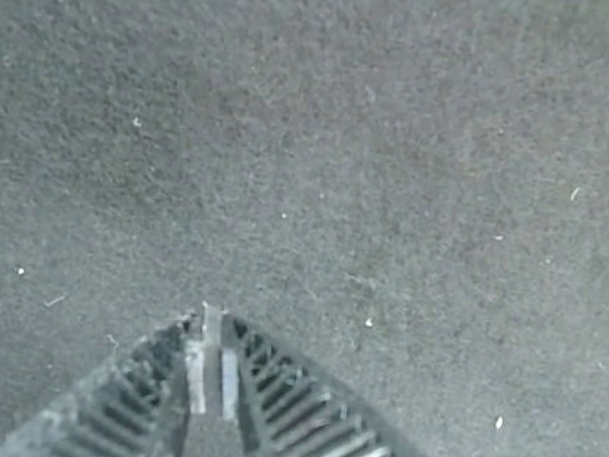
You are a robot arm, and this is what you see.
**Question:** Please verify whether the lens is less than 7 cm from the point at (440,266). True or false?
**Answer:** False.

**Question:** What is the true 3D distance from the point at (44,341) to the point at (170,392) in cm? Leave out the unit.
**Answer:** 5.9

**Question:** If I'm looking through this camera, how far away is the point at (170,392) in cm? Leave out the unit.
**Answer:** 10.5

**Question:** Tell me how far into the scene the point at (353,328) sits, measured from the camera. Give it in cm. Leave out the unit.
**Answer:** 15.8

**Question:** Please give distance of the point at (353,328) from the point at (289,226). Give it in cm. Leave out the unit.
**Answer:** 2.9

